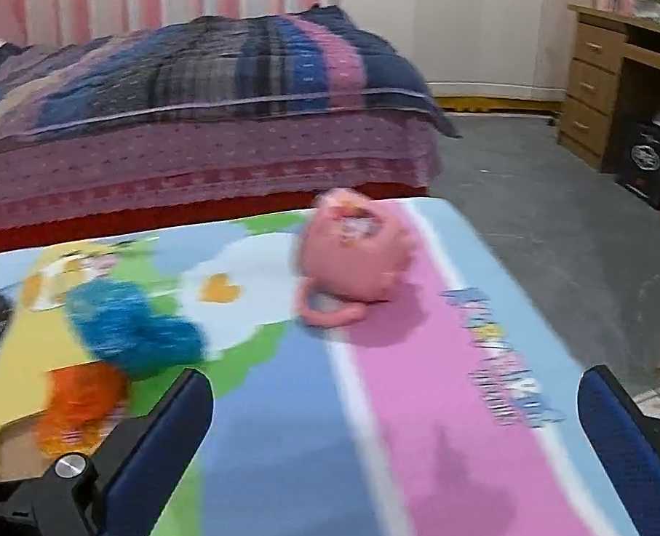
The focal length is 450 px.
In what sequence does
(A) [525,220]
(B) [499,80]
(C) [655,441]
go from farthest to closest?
(B) [499,80]
(A) [525,220]
(C) [655,441]

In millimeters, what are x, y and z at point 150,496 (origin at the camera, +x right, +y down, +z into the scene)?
(-38, 47, 79)

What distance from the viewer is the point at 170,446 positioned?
0.298ft

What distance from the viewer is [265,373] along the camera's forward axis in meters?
0.298

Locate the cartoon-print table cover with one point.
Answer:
(364, 498)

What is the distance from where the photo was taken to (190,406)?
10.2 centimetres

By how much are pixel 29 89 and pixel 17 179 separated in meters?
0.364

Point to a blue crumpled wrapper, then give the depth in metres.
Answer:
(131,331), 0.271 metres

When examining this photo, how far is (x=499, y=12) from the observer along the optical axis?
2.103m

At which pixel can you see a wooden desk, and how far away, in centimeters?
[626, 91], 151.4 centimeters

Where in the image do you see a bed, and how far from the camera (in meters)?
(138,127), 0.965 meters

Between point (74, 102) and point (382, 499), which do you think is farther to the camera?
point (74, 102)

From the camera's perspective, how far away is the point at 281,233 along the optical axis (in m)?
0.426

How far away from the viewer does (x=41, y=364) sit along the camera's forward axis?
0.299m

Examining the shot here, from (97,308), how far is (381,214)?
0.209m

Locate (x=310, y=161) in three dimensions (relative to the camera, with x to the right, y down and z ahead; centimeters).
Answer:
(-5.0, -25.4, 105.8)

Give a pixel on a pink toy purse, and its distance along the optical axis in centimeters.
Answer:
(356, 258), 31.4 centimeters

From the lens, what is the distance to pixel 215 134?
99.7 centimetres

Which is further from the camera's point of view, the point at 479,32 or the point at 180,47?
the point at 479,32

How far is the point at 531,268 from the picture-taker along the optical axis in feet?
3.948

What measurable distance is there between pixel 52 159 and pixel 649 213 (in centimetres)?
202.7

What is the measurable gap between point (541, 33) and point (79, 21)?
2.979m
